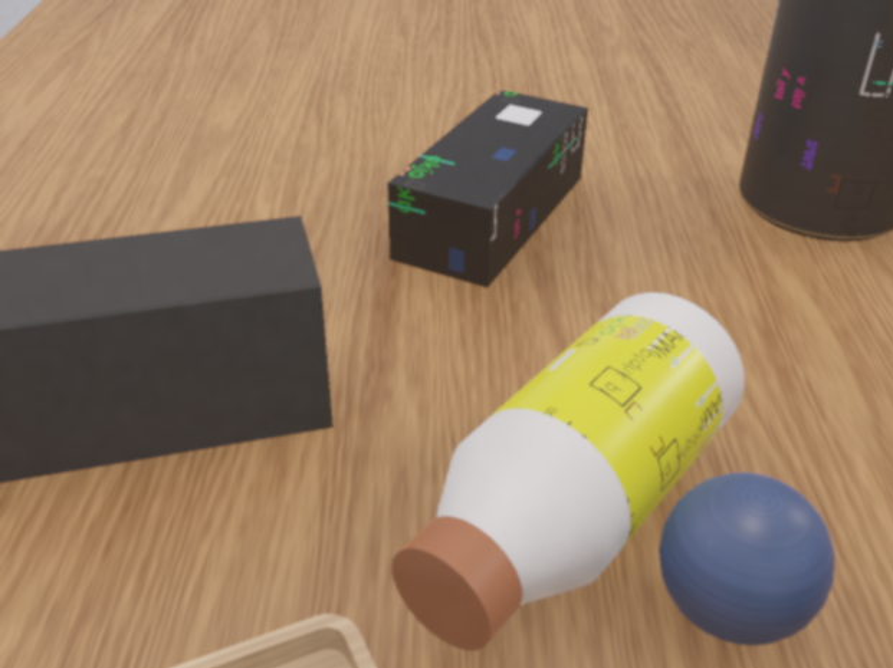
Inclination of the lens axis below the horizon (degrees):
37°
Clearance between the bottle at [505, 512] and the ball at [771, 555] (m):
0.005 meters
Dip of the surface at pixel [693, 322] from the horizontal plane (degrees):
18°
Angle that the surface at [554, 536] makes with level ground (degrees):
58°
